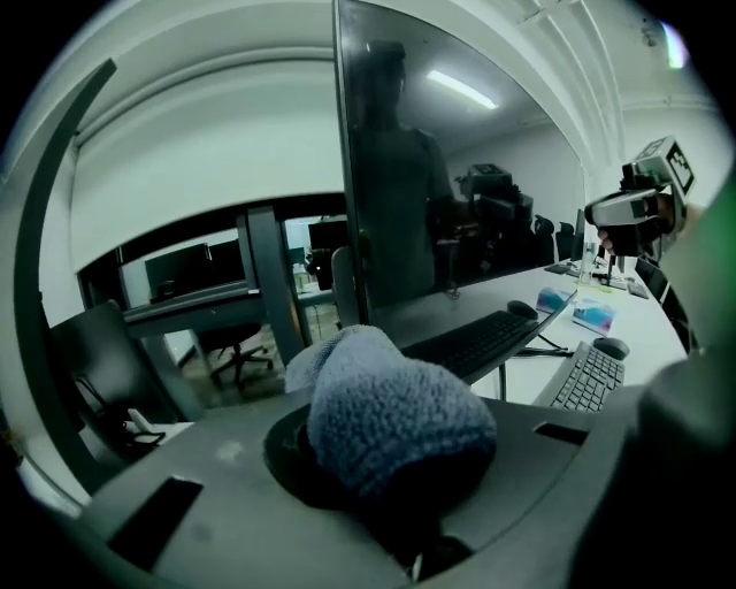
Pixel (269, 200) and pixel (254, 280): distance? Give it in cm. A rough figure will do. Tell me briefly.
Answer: 23 cm or so.
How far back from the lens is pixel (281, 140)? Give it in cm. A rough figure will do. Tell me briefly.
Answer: Around 36 cm.
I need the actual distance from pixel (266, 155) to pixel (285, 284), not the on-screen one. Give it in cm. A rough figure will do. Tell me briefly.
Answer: roughly 37 cm
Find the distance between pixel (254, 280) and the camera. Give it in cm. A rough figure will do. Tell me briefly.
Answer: Roughly 47 cm.
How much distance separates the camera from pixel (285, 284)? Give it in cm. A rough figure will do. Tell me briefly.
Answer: Its depth is about 49 cm.
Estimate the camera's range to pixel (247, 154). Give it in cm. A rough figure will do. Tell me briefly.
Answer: Estimated at 34 cm.
